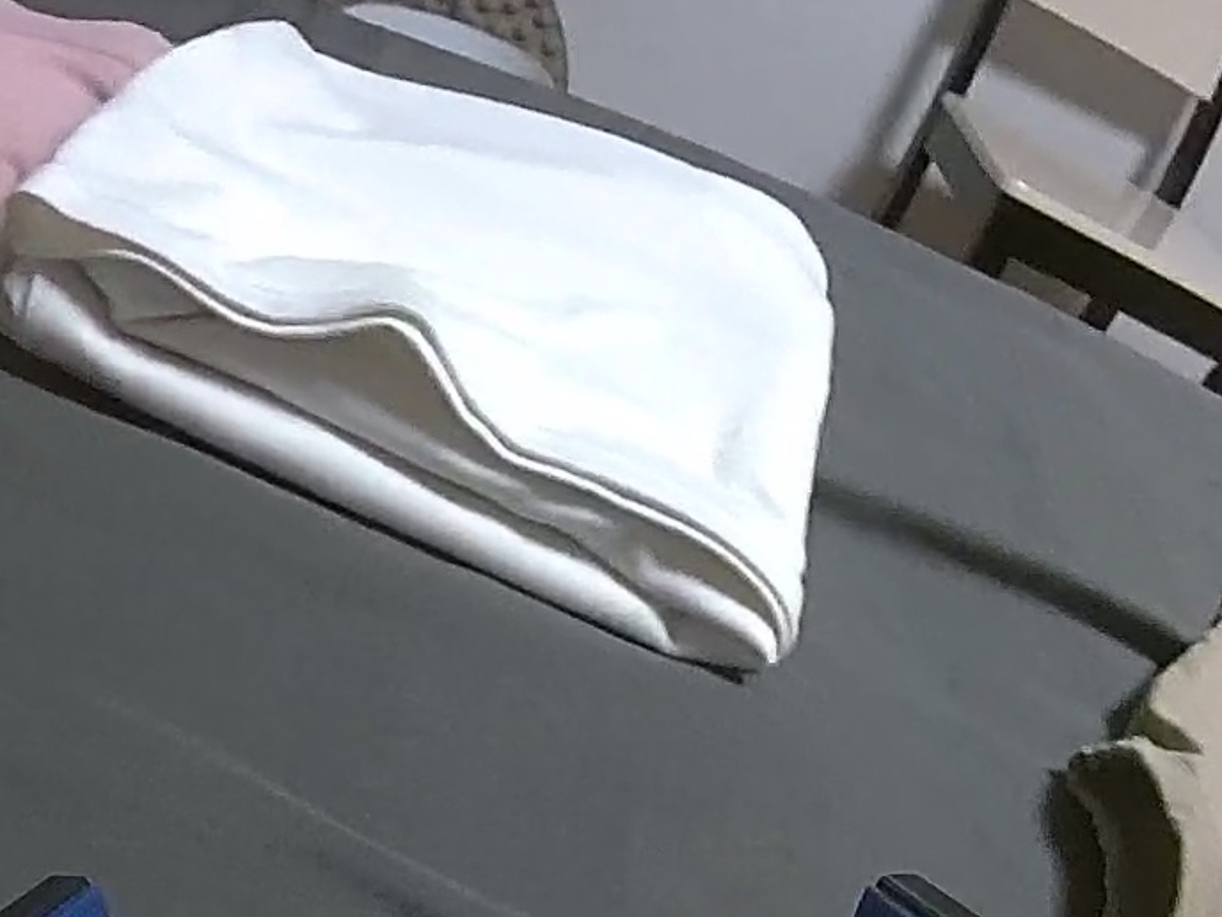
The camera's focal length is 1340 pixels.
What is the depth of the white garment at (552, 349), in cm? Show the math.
Actual size ~ 20.8 cm
Edge pixels: (77, 131), (814, 470)
Size in pixels = sqrt((814 - 77)**2 + (470 - 131)**2) = 811 px
Depth = focal length * actual size / size in pixels = 1340 * 20.8 / 811 = 34.4 cm
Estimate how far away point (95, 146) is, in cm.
30.4
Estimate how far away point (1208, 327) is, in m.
1.269
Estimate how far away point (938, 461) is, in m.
0.440
